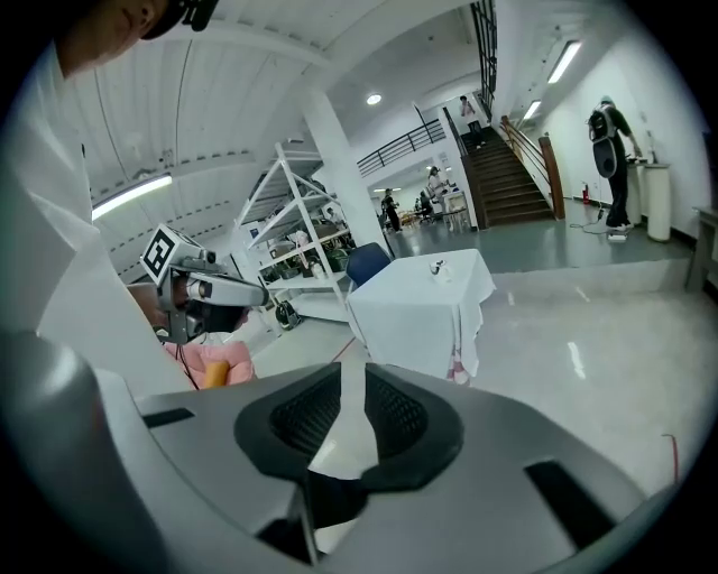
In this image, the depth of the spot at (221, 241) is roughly 4.233 metres.
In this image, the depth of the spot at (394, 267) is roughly 1.209 metres.
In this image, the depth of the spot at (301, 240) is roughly 1.714 metres.
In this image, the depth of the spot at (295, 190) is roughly 1.336 metres.
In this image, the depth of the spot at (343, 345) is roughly 1.703 metres.
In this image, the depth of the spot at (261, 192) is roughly 1.748 metres.
